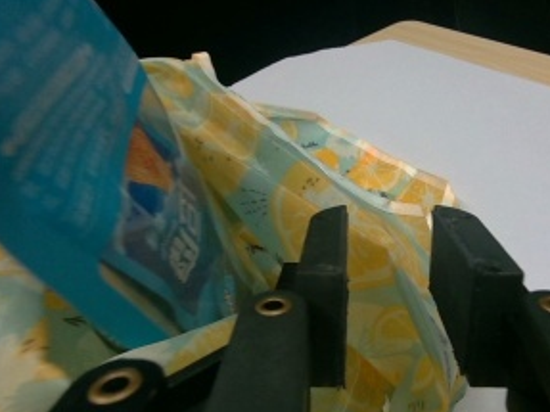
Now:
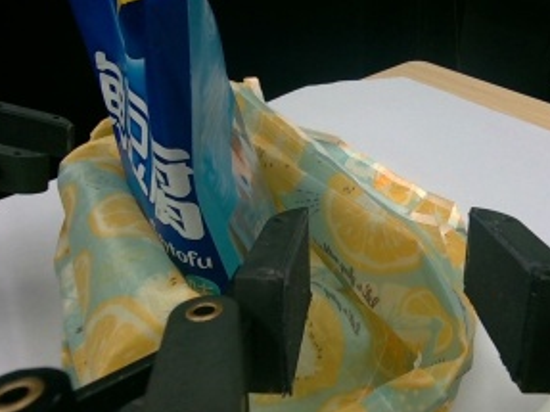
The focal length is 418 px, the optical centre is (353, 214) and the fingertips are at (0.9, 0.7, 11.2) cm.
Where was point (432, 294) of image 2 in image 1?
[410, 313]
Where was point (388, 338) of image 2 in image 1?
[360, 365]
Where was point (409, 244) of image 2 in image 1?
[379, 253]
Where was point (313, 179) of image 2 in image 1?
[262, 173]
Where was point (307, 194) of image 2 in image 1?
[252, 194]
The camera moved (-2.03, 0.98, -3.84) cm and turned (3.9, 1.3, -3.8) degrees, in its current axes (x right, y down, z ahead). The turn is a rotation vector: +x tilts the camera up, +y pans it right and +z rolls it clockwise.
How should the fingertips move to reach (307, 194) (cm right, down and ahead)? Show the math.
Same point in image 1: (252, 194)
Lens distortion: small
With the camera's turn undone = (252, 194) rotated by (-3.9, -1.3, 3.8) degrees = (243, 215)
Shift in x = 243 − 307 = -64 px
Pixels from centre = 243 − 353 = -110 px
Depth = (focal length × move right − pixels from centre × move ahead) ÷ shift = (418 × (-2.03) − (-110) × (-3.84)) ÷ (-64) = (-848.54 − 422.4) ÷ (-64) = -1270.94 ÷ (-64) = 19.9 cm
Right of the camera = (x − centre x) × depth ÷ focal length = (307 − 353) × 19.9 ÷ 418 = -2.2 cm
Down from the camera = (y − centre y) × depth ÷ focal length = (194 − 214) × 19.9 ÷ 418 = -1.0 cm
From the fingertips = (right, down, depth) − fingertips = (-2.2, -1.0, 19.9) − (0.9, 0.7, 11.2) = (-3.1, -1.7, 8.7) cm
Would the fingertips close on that exact spot? no
